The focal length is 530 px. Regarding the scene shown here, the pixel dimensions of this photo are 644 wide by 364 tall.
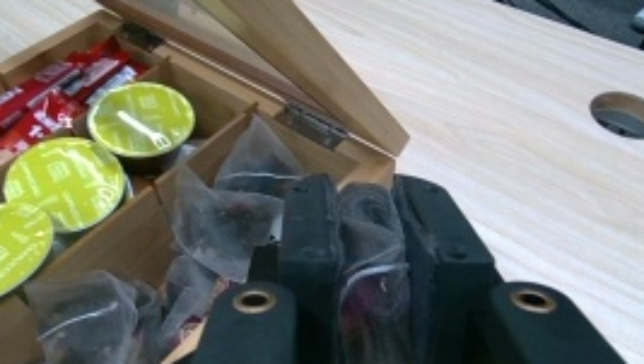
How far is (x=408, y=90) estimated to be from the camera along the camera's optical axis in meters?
0.40

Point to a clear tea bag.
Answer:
(372,302)

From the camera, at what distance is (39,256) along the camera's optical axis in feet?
0.69

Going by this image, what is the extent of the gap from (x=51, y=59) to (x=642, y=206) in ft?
1.22

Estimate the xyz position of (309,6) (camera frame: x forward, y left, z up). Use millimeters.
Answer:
(476, 11, 160)

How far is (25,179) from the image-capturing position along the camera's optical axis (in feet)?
0.80

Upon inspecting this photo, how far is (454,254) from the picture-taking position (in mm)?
79

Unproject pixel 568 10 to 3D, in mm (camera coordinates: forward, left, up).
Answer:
(1600, -750, 522)

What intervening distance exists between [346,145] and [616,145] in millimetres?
213

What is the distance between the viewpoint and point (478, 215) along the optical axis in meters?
0.32

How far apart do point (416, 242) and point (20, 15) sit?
51.3 centimetres

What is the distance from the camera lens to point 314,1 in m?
0.48

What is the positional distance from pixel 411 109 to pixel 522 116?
7.8cm

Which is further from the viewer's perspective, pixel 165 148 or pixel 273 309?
pixel 165 148

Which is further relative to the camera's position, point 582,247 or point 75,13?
point 75,13

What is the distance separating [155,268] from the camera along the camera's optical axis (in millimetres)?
265

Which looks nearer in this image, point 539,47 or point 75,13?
point 539,47

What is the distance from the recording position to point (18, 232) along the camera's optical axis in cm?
21.6
